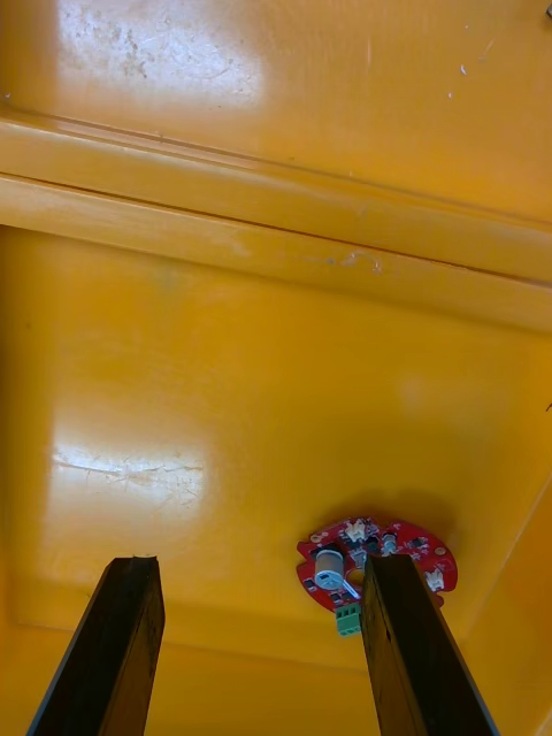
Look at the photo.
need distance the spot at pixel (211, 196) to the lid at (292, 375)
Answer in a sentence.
No lid in view, so I can't say.

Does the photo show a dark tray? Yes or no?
No.

